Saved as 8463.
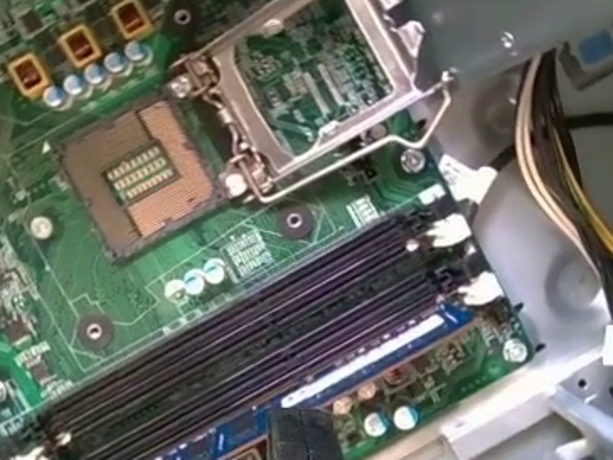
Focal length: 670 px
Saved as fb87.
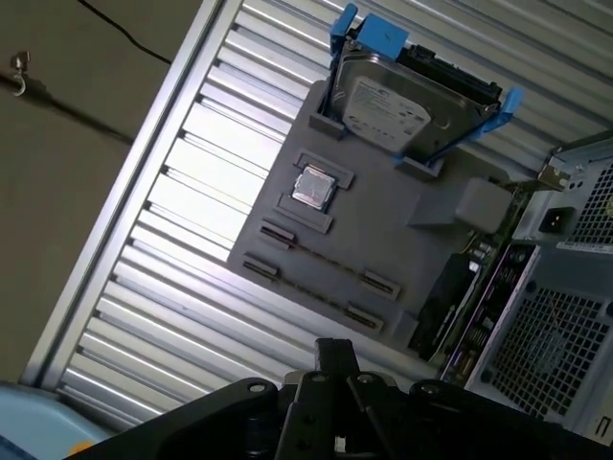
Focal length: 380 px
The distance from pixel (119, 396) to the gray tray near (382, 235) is 12.1in.
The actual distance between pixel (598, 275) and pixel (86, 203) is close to 48.0in.
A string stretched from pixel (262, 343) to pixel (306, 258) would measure 3.8in.
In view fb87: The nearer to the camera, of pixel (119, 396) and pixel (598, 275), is pixel (598, 275).
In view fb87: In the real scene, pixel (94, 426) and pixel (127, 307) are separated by 4.3in, point to point.
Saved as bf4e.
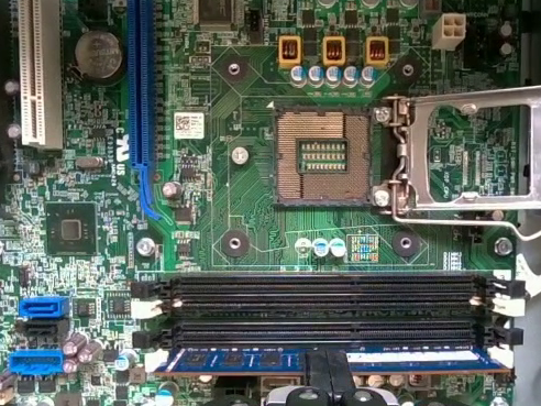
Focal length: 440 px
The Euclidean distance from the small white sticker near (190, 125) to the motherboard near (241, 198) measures 1.5in.
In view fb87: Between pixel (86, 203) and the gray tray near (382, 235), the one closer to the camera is the gray tray near (382, 235).
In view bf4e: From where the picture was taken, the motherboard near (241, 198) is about 7.5in away.
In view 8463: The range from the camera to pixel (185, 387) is 8.5in.
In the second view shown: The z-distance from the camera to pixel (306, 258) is 14.5in.
